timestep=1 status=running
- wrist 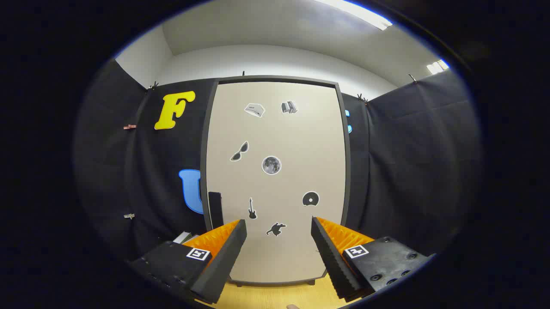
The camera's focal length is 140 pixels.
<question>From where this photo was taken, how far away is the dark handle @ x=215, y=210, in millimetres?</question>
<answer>294mm</answer>
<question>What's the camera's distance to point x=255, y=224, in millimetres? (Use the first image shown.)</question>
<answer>311mm</answer>
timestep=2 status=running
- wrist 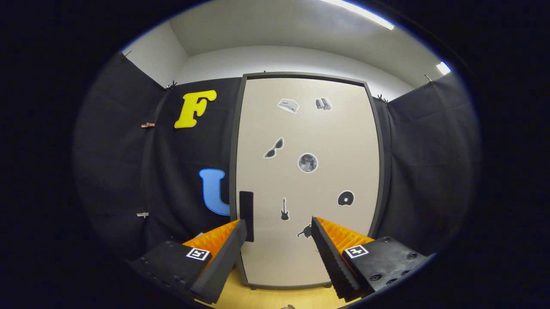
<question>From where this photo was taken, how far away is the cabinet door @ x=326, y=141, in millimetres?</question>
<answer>307mm</answer>
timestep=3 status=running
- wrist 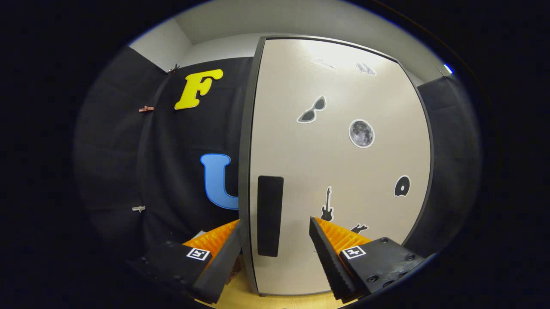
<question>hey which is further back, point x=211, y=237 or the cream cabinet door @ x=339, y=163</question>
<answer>the cream cabinet door @ x=339, y=163</answer>
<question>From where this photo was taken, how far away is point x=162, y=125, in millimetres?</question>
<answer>597mm</answer>
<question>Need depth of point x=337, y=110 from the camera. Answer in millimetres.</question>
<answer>183mm</answer>
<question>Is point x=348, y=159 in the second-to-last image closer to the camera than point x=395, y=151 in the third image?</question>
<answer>no</answer>
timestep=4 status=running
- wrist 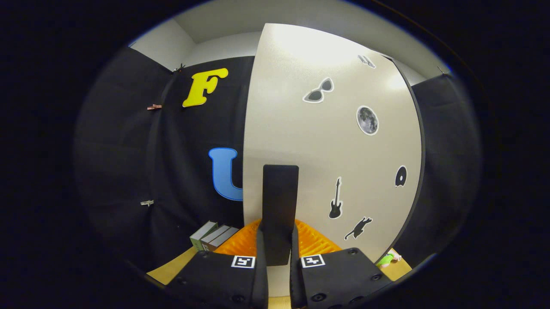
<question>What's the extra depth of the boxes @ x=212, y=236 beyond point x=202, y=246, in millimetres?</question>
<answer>58mm</answer>
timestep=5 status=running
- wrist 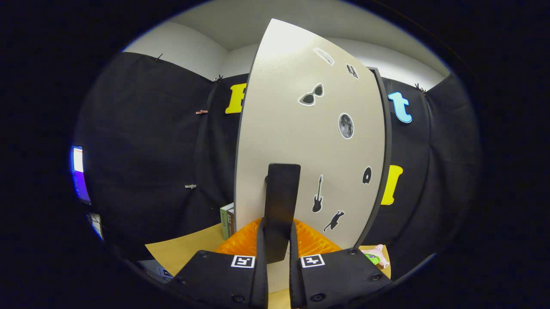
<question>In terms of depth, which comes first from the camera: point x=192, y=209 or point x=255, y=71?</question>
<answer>point x=255, y=71</answer>
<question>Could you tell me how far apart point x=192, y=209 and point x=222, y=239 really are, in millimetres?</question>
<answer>558mm</answer>
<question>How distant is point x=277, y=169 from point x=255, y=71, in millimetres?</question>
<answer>136mm</answer>
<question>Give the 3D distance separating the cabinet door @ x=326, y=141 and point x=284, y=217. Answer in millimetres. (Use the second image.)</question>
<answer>220mm</answer>
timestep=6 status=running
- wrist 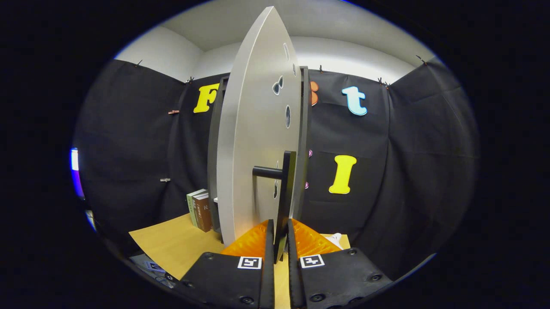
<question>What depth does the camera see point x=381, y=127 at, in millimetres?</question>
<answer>838mm</answer>
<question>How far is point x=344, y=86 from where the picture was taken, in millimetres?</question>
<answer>855mm</answer>
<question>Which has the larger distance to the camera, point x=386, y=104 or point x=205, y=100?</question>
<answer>point x=205, y=100</answer>
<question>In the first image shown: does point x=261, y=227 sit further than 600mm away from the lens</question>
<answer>no</answer>
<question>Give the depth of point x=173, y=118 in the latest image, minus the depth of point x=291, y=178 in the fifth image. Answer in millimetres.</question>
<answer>871mm</answer>
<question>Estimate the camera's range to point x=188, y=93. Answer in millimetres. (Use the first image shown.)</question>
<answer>714mm</answer>
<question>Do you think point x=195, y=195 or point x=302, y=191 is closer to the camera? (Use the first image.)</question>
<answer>point x=302, y=191</answer>
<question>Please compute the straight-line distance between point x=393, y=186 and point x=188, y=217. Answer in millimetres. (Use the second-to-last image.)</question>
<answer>1623mm</answer>
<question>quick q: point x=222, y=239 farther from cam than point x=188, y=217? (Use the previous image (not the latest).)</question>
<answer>no</answer>
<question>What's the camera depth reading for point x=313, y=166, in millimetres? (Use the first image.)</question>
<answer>332mm</answer>
